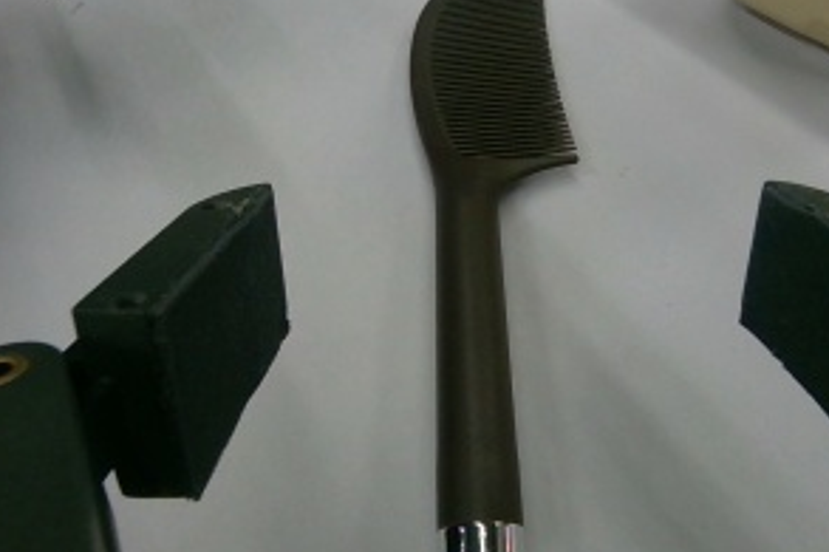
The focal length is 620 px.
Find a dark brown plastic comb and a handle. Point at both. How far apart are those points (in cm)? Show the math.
Dark brown plastic comb: pixel (482, 77), depth ≈ 22.0 cm
Handle: pixel (479, 448), depth ≈ 13.5 cm
Difference across the image ≈ 10.3 cm
Depth difference = 22.0 - 13.5 = 8.5 cm
Total distance = √(difference across the image² + depth difference²) = √(10.3² + 8.5²) = 13.4 cm
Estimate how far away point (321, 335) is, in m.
0.18
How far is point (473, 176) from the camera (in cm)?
18.7
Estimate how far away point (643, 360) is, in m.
0.16
